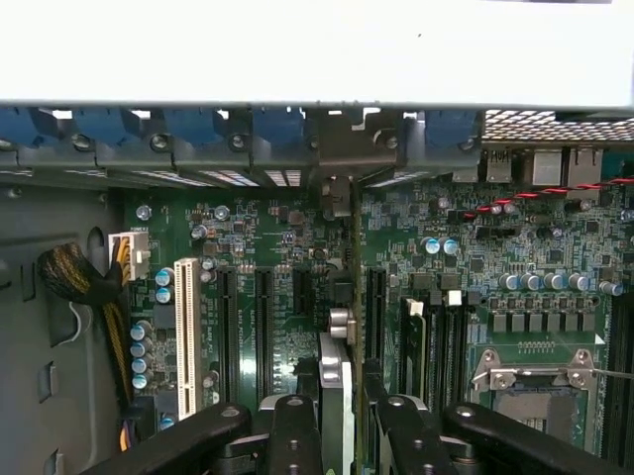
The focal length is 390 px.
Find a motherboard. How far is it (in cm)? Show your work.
Pixel: (516, 279)
Edge pixels: (130, 301), (609, 320)
Apparent span = sqrt((609 - 130)^2 + (320 - 301)^2) = 479 px
Real span ≈ 27.6 cm
Distance = focal length * real span / apparent span = 390 * 27.6 / 479 = 22.5 cm
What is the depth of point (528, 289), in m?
0.223
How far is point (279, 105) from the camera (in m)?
0.063
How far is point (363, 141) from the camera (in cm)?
10.4
